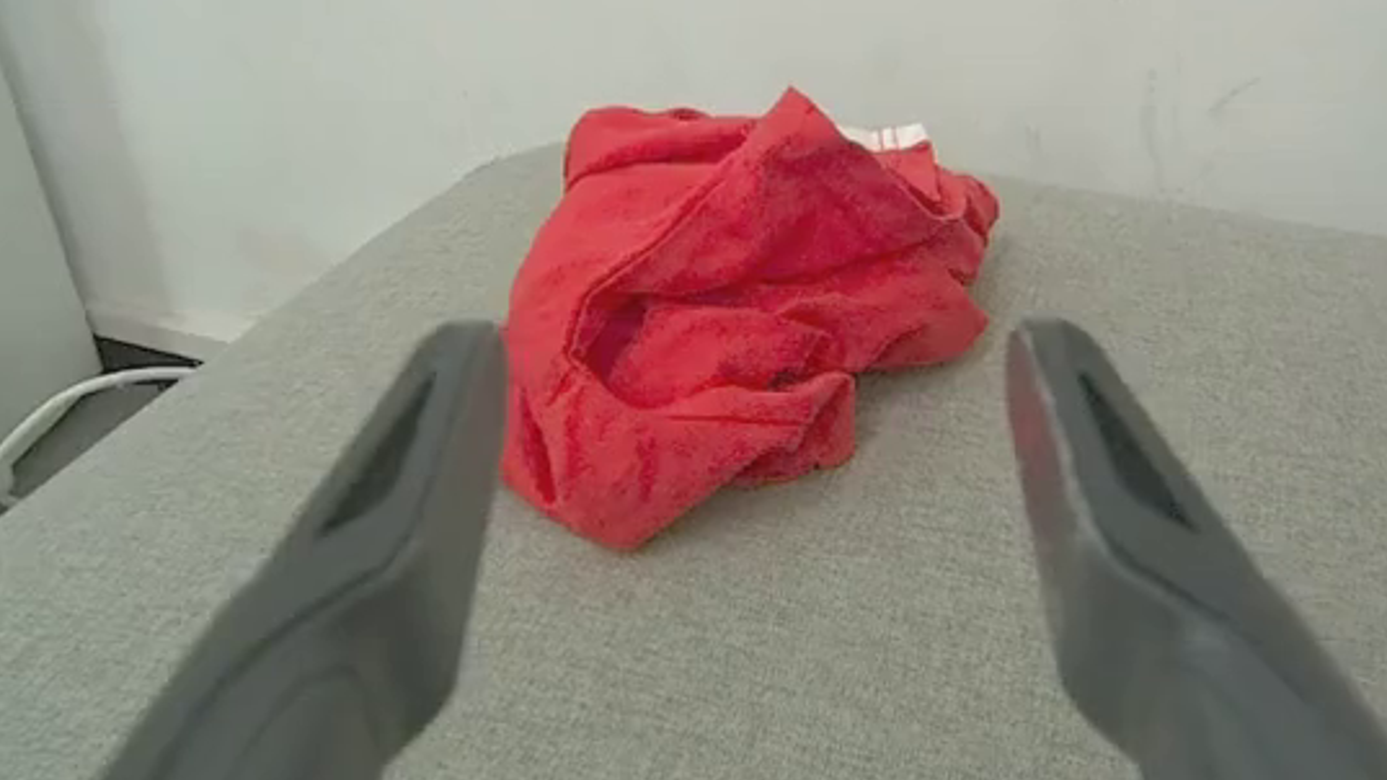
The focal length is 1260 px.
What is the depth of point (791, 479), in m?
0.34
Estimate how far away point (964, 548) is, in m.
0.31
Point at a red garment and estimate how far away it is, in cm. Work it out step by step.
Position in the image: (758, 254)
Opposite edges: (667, 526), (821, 114)
Size in the image = sqrt((821 - 667)^2 + (526 - 114)^2) = 440 px
Real size: about 11.6 cm
Distance from the camera = focal length * real size / size in the image = 1260 * 11.6 / 440 = 33.2 cm
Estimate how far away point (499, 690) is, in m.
0.28
